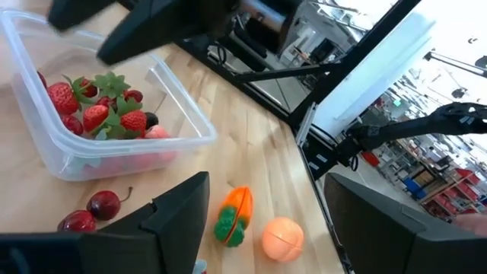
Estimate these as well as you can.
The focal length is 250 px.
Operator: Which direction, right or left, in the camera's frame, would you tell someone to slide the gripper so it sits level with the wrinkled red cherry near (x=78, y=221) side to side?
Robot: left
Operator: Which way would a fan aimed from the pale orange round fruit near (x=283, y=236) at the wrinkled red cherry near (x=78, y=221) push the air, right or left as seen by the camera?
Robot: left
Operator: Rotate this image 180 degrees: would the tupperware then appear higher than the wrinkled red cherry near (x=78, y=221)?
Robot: no
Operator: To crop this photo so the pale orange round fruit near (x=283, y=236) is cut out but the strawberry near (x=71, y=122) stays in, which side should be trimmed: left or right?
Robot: right
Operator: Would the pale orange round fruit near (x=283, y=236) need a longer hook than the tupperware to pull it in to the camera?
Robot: yes
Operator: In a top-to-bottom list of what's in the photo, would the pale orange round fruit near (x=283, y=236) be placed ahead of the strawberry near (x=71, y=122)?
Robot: no
